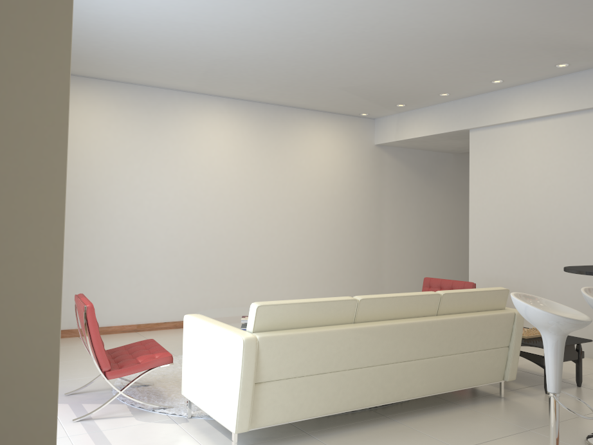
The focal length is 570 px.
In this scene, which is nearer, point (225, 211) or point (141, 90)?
point (141, 90)

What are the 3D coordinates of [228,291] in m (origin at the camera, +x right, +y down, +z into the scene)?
(-0.95, 0.97, 8.03)

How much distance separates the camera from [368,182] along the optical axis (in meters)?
9.33

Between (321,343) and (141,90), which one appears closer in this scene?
(321,343)

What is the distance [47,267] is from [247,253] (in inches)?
268

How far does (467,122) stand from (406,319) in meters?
4.46

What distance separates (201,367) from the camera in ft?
12.7

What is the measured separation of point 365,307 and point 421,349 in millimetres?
598

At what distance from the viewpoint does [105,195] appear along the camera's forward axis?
280 inches

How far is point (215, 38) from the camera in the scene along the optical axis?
5.43 metres

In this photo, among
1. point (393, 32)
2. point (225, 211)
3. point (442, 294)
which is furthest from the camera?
point (225, 211)

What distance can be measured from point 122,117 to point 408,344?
488 centimetres

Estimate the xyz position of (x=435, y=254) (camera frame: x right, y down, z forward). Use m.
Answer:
(2.46, 0.57, 10.14)

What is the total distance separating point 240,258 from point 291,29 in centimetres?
381

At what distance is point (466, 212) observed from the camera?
10561 millimetres

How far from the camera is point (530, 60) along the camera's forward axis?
5960 millimetres

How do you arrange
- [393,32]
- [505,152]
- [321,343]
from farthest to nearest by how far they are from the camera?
[505,152], [393,32], [321,343]

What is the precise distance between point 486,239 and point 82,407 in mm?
5355

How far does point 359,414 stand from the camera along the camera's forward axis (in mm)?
4319

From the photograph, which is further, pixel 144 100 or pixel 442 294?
pixel 144 100

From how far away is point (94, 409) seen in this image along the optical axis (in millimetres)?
4316

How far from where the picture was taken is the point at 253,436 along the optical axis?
12.6 ft

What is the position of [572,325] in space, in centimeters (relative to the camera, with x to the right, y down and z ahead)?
(153, 57, 320)
